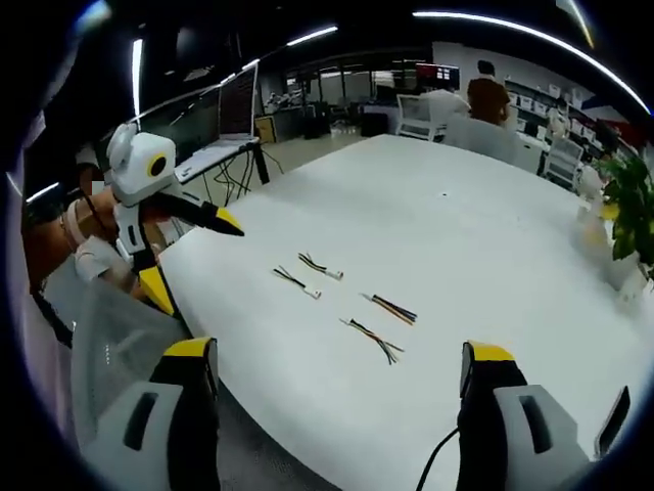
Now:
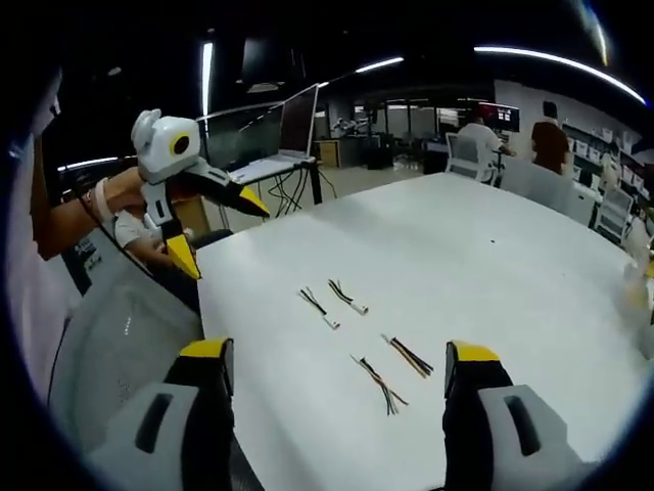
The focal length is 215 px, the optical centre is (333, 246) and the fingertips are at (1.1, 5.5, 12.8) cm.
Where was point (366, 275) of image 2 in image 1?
[333, 243]
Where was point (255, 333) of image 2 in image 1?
[242, 320]
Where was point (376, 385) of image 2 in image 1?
[371, 340]
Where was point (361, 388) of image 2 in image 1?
[354, 345]
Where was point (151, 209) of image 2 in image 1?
[123, 234]
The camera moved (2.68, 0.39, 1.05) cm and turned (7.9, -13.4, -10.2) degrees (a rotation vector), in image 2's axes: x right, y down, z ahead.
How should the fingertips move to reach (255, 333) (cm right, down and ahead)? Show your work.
In image 1: (242, 320)
Lens distortion: too large to triangulate
Estimated depth ≈ 27.3 cm
Right of the camera ≈ -11.0 cm
Down from the camera ≈ 12.4 cm
From the fingertips = (right, down, depth) - fingertips = (-11.0, 12.4, 27.3) - (1.1, 5.5, 12.8) = (-12.1, 6.9, 14.5) cm
Between the fingers? no
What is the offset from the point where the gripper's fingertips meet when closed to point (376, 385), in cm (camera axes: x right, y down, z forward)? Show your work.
In image 1: (371, 340)
Lens distortion: too large to triangulate
Estimated depth ≈ 19.8 cm
Right of the camera ≈ 4.7 cm
Down from the camera ≈ 15.3 cm
From the fingertips = (right, down, depth) - fingertips = (4.7, 15.3, 19.8) - (1.1, 5.5, 12.8) = (3.6, 9.8, 7.0) cm
Between the fingers? no
